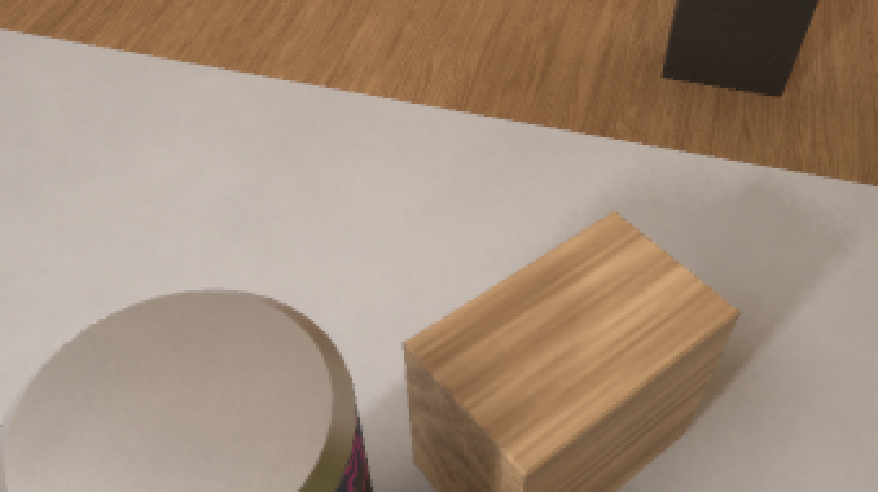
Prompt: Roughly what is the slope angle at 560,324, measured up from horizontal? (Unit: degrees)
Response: 0

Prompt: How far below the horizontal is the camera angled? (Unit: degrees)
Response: 48

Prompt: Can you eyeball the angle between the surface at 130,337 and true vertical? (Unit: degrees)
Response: 90

